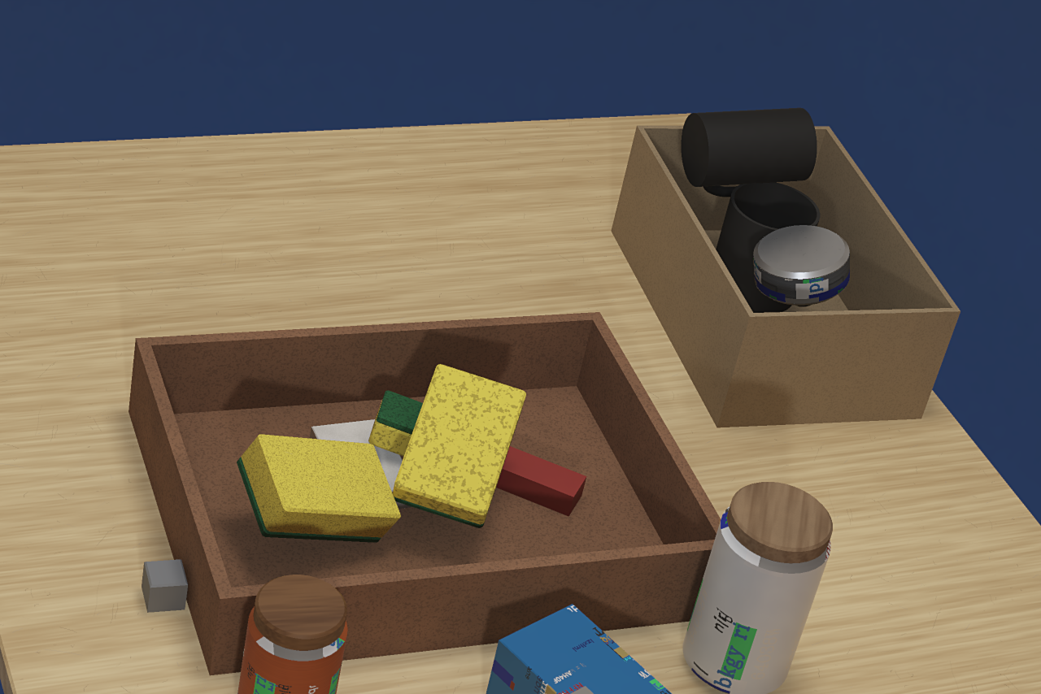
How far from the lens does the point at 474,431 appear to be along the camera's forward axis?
1721mm

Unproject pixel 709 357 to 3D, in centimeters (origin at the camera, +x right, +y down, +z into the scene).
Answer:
(16.5, 0.9, 193.7)

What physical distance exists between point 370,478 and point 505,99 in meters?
2.575

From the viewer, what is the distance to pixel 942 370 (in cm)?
374.2

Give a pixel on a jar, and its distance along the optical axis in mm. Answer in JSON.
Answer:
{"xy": [294, 638], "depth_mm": 1487}

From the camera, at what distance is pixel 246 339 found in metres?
1.782

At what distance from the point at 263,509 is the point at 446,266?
1.523 ft

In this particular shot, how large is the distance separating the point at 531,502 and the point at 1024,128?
2.935 meters

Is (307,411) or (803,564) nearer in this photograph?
(803,564)

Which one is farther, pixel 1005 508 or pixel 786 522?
pixel 1005 508

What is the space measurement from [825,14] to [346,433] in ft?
10.373

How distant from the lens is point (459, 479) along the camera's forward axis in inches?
66.93

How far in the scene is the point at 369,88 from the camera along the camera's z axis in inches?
163.55

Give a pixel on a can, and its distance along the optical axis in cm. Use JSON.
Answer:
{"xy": [801, 265], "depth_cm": 195.4}

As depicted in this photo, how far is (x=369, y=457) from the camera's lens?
1.717 m

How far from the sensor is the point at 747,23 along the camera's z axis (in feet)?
15.245

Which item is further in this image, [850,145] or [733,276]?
[850,145]

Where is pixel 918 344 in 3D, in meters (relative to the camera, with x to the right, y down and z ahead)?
(0.346, -0.002, 1.933)

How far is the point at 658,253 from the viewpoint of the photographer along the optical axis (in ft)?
6.691
